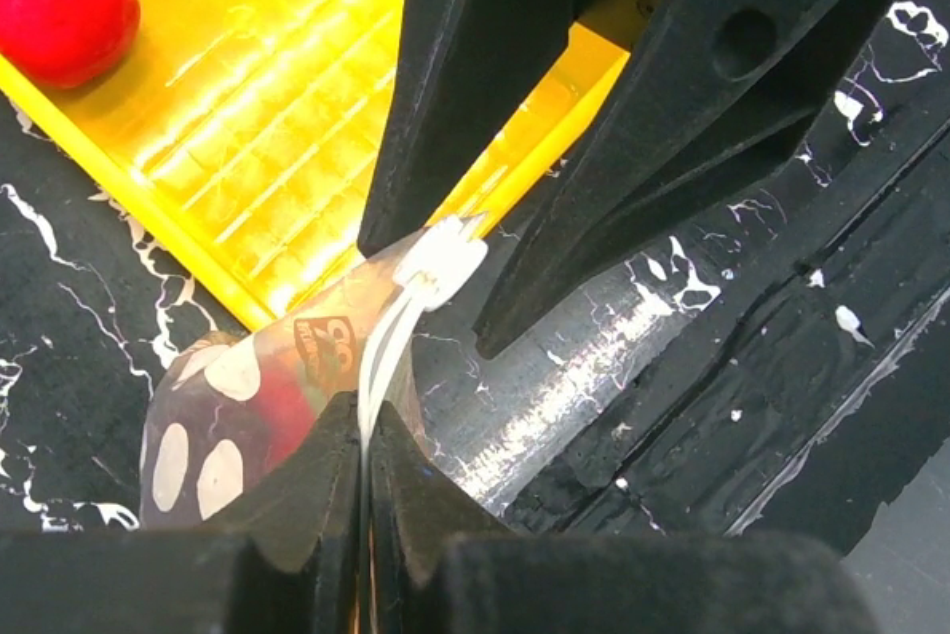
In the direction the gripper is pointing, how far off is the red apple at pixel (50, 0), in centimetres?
23.9 centimetres
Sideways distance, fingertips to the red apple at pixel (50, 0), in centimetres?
Left 14.9 centimetres
